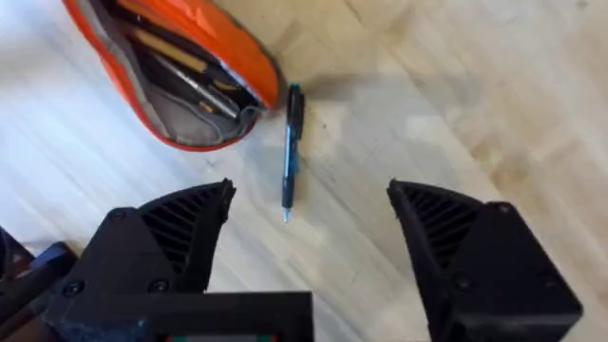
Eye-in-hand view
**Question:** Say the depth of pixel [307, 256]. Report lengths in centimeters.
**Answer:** About 39.0cm.

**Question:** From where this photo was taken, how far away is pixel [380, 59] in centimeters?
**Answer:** I'd say 34.1cm.

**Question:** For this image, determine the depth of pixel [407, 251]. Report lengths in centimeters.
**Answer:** Maybe 38.3cm.

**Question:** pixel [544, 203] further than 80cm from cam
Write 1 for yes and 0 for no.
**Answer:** 0

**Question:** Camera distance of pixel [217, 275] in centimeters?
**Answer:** Estimated at 40.2cm.

